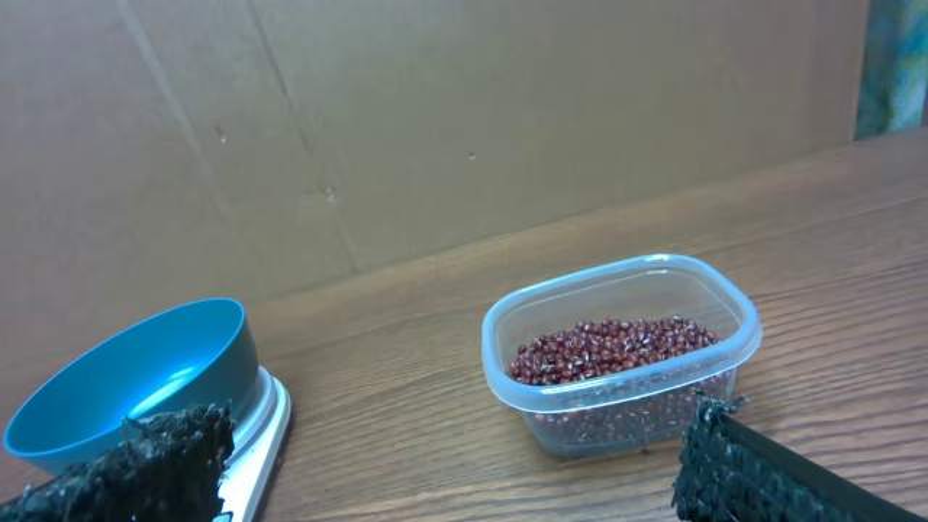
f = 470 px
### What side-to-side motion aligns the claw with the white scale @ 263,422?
left by 156 mm

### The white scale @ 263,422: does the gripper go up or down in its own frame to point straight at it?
down

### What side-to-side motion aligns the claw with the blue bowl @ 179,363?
left by 260 mm

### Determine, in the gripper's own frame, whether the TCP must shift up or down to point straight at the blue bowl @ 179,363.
down

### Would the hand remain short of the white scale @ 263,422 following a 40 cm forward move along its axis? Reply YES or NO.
NO

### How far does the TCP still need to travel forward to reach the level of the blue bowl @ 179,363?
276 mm

